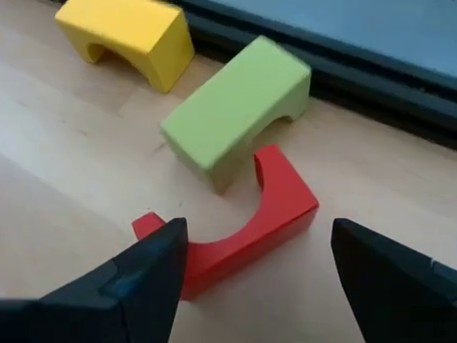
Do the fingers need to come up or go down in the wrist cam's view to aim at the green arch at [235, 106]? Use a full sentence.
In image space, the end effector points at the green arch at [235, 106] after moving up.

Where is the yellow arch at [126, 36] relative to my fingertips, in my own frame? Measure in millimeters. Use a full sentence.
The displacement from the fingertips to the yellow arch at [126, 36] in the end-effector frame is 57 mm left, 64 mm up and 65 mm forward.

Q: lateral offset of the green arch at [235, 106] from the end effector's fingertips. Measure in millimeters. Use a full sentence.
The lateral shift required before the jaws line up with the green arch at [235, 106] is 8 mm left.

